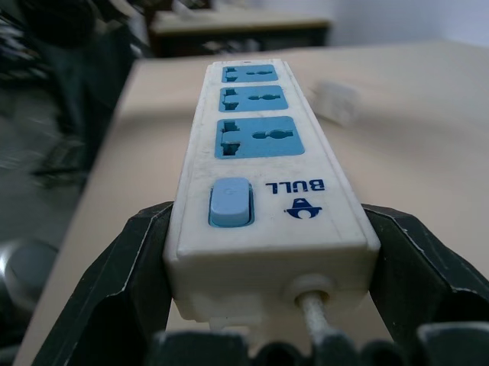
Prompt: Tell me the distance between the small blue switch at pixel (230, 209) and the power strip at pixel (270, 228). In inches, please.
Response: 0.4 in

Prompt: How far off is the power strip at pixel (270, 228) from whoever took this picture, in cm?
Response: 7.4 cm

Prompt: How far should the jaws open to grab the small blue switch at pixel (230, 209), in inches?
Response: 0.4 in

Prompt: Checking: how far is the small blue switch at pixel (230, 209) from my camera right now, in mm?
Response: 75 mm

